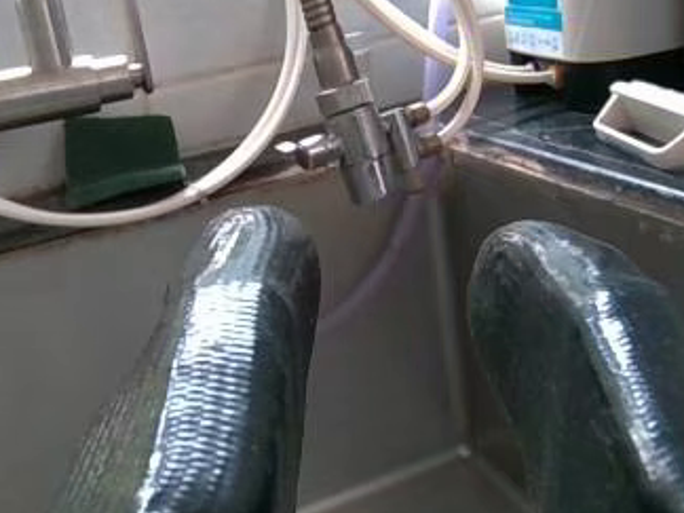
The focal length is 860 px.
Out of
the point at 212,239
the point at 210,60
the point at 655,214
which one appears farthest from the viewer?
the point at 210,60

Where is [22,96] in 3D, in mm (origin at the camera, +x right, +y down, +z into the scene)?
(-164, -83, 428)

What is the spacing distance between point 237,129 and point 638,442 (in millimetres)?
477

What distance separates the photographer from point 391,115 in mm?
379

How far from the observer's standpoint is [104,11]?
1.511ft

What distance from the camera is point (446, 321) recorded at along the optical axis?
0.550 metres

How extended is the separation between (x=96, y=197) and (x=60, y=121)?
57mm

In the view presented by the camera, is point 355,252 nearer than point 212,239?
No

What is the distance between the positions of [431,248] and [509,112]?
98 millimetres

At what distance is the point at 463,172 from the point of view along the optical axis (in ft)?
1.579

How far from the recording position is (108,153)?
48.3 cm

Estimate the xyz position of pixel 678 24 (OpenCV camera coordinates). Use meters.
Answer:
(0.185, -0.127, 0.450)

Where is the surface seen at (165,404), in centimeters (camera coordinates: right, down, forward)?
(-1.3, 1.1, 6.3)

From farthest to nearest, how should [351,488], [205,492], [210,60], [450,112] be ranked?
1. [351,488]
2. [210,60]
3. [450,112]
4. [205,492]

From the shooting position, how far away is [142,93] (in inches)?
19.41

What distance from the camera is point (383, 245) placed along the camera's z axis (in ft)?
1.718

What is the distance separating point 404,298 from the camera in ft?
1.776

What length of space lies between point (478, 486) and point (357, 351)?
0.126 metres

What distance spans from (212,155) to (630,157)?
0.803 ft

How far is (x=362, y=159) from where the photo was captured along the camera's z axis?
0.366 m

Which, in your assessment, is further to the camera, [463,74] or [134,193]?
[134,193]

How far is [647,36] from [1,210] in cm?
35.1

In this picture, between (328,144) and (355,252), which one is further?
(355,252)
